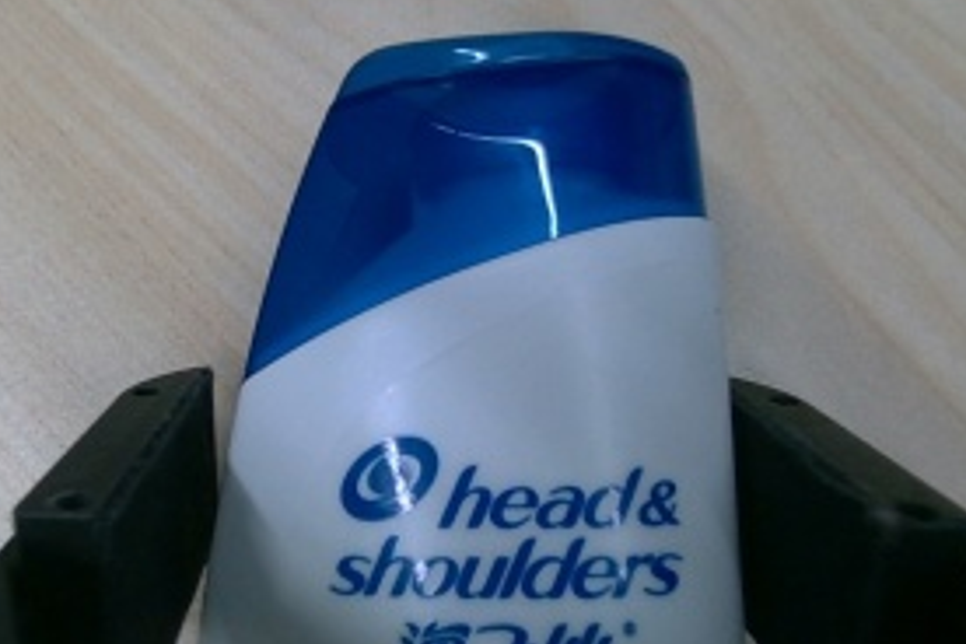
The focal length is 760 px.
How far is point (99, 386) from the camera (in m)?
0.109
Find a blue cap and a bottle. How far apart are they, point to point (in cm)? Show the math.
Blue cap: pixel (509, 141), depth ~ 7.8 cm
Bottle: pixel (474, 621), depth ~ 7.1 cm
Gap across the image ~ 4.7 cm
Depth gap = 7.8 - 7.1 = 0.7 cm
Straight-line distance = sqrt(gap across the image**2 + depth gap**2) = sqrt(4.7**2 + 0.7**2) = 4.8 cm
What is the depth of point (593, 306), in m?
0.075
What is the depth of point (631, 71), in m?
0.081
